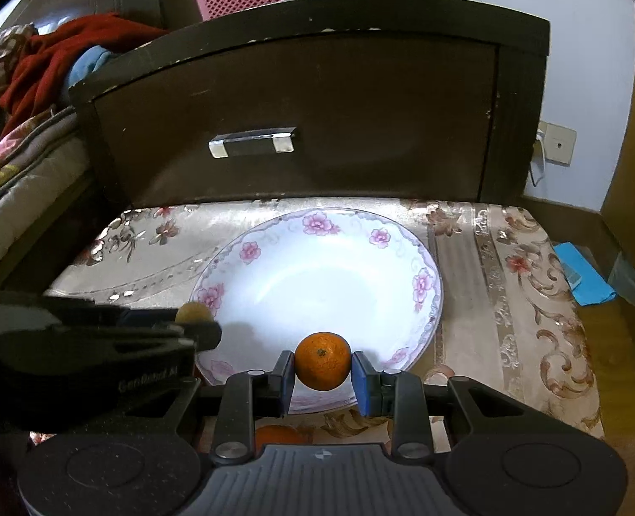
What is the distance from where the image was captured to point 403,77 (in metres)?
0.221

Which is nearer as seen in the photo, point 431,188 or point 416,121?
point 416,121

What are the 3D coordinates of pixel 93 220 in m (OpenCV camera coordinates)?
(-0.336, -0.064, 0.378)

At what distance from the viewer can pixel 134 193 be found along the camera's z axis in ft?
1.224

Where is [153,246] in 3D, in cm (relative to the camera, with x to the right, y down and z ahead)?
(-19.2, -1.6, 32.9)

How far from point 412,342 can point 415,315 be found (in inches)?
1.02

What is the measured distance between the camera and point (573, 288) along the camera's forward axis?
0.511 metres

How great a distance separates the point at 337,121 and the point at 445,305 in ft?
0.599

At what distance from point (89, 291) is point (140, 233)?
10.1 centimetres

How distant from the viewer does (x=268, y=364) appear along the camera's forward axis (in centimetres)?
19.6

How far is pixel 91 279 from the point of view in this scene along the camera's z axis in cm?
30.4

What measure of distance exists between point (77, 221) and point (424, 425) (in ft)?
1.593

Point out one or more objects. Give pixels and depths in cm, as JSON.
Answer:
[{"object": "orange", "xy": [322, 360], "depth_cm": 12.8}, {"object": "floral cloth", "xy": [513, 290], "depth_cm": 21.2}]

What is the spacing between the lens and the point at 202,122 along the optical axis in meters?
0.289

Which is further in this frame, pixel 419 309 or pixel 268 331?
pixel 268 331

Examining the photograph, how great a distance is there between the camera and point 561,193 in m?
0.570

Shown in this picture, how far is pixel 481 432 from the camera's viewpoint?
5.4 cm

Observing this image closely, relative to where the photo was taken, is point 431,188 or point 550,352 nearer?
point 550,352
